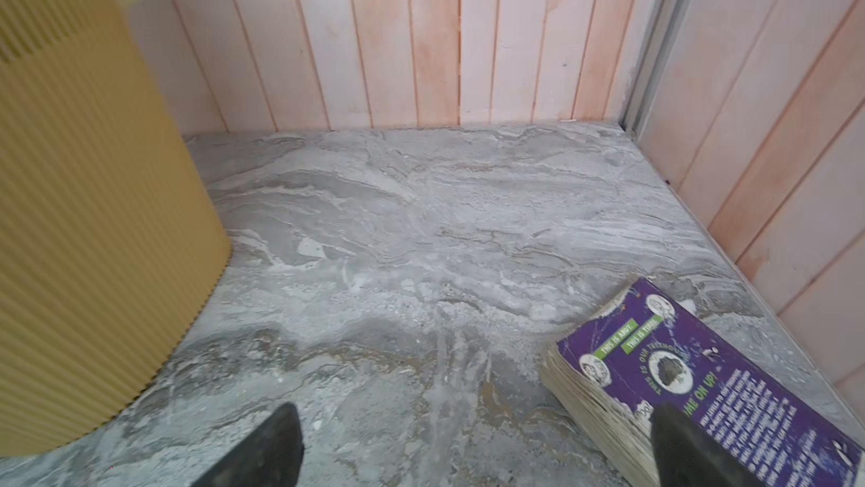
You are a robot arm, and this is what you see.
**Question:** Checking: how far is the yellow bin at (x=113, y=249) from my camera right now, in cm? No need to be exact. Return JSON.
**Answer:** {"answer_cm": 22}

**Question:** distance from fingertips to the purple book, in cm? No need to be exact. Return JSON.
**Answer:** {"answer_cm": 21}

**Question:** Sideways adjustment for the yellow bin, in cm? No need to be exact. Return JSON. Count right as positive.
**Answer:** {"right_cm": -22}

